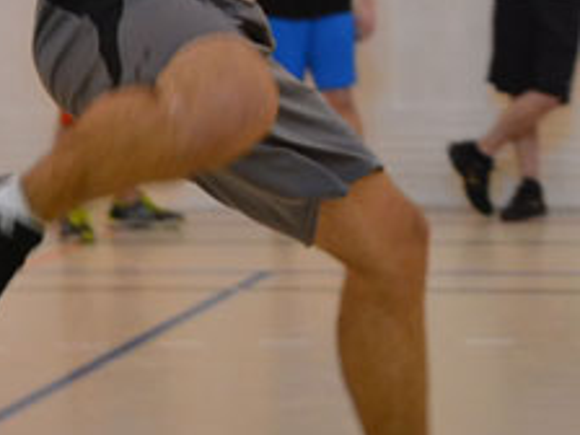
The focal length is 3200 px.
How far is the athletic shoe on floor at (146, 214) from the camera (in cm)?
1436.8
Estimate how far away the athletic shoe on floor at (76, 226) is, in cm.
1339.9
